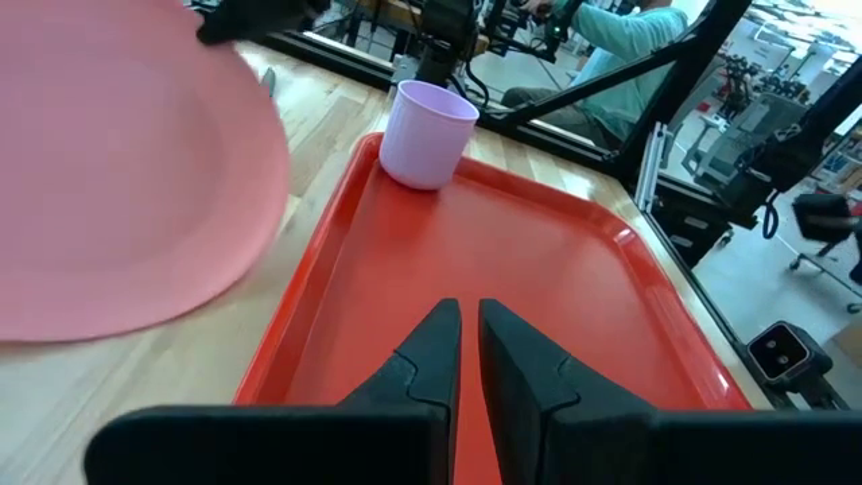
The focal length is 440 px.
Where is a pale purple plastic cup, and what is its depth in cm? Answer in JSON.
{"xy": [433, 119], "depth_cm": 40.9}
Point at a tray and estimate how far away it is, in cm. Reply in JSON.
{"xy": [494, 237], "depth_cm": 45.0}
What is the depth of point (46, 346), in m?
0.212
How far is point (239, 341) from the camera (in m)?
0.252
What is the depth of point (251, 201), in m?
0.316
